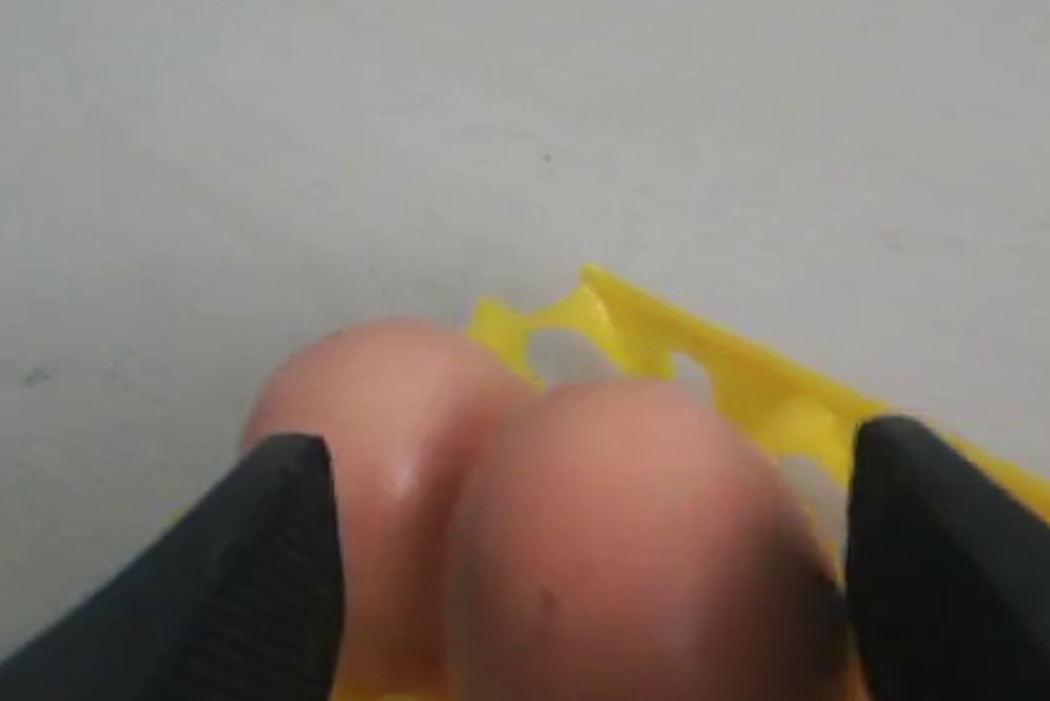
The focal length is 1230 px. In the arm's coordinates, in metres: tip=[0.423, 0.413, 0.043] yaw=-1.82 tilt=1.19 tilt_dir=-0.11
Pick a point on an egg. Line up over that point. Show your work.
Egg: pixel (642, 599)
Going straight down, the gripper lands at: (591, 518)
Gap right in the picture ~ 0.006 m
Gap up in the picture ~ -0.012 m
Picture right, in the arm's axes = (cos(yaw), sin(yaw)) = (cos(-1.82), sin(-1.82)) = (-0.247, -0.969)
Picture up, in the arm's axes = (-sin(yaw), cos(yaw)) = (0.969, -0.247)
Move = gap right * picture right + gap up * picture up = 0.006 * (-0.247, -0.969) + (-0.012) * (0.969, -0.247) = (-0.013, -0.003) m
Target = tip + move = (0.423, 0.413) + (-0.013, -0.003) = (0.410, 0.410) m
Length of the move = sqrt((-0.013)**2 + (-0.003)**2) = 0.013 m
Already lined up (within 0.02 m)? 0.013 < 0.02, so yes
